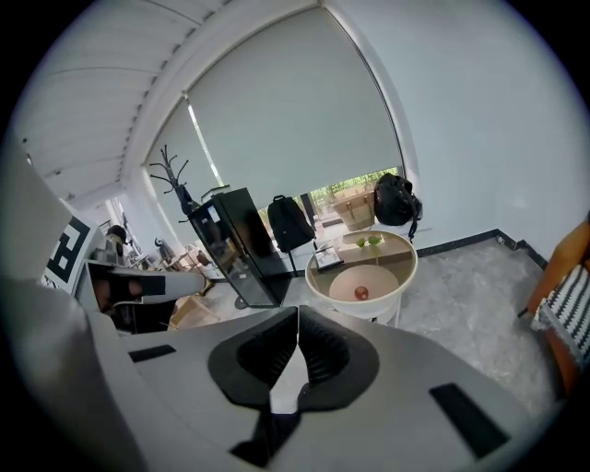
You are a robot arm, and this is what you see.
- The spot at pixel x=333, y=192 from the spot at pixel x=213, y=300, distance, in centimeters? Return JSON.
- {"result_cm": 217}
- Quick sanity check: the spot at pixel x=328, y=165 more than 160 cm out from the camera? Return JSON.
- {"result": false}
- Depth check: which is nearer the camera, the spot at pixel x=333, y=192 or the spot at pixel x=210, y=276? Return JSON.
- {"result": "spot at pixel x=333, y=192"}
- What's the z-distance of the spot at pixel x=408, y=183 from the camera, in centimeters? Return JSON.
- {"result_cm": 86}
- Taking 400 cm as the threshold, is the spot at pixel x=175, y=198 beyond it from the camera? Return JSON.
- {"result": false}
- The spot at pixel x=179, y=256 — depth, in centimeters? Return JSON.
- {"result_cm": 193}
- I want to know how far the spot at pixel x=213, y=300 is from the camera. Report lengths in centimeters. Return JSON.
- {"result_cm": 177}
